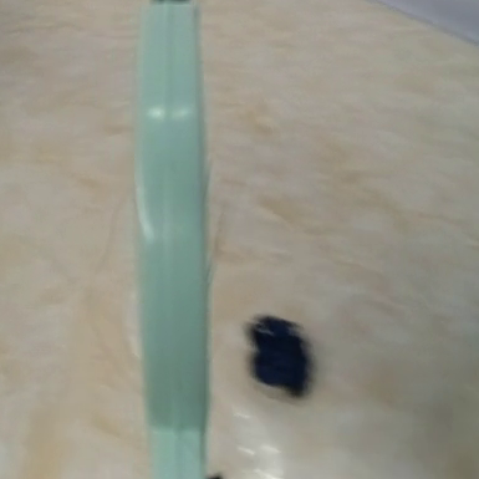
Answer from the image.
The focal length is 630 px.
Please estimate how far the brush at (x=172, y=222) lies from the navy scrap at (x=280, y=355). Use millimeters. 249 millimetres
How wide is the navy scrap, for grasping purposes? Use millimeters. 30 millimetres
